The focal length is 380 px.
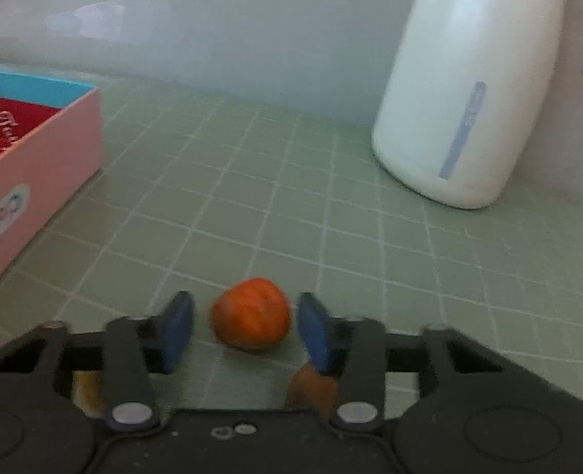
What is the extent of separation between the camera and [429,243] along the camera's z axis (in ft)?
0.827

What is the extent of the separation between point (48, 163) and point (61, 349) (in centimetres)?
13.8

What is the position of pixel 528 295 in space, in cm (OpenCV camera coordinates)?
(16.9, 4.3, 23.3)

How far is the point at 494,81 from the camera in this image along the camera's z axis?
22.7 cm

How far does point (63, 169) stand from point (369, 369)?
0.194 meters

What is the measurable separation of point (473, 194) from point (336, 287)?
0.511ft

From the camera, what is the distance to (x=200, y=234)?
0.693ft

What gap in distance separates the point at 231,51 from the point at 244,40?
1.9 cm

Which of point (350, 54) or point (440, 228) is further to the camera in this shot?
point (350, 54)

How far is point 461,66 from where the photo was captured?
0.231 metres

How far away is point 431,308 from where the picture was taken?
0.675ft

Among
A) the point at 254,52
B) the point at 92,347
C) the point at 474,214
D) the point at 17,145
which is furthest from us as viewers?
the point at 254,52

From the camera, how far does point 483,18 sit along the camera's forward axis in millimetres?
209

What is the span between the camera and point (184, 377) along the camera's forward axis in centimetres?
14.5

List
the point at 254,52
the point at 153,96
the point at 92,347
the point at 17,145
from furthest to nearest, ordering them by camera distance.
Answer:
1. the point at 254,52
2. the point at 153,96
3. the point at 17,145
4. the point at 92,347

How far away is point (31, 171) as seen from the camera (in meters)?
0.155

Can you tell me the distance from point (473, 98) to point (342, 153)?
0.405 feet

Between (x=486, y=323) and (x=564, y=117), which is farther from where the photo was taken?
(x=564, y=117)

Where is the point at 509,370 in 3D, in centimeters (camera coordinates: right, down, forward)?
(4.8, 2.9, 7.0)

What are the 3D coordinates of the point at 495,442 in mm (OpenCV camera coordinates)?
(34, 33, 49)

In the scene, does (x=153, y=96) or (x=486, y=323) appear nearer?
(x=486, y=323)

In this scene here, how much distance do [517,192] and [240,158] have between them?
289 millimetres

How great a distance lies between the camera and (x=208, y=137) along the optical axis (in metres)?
0.296
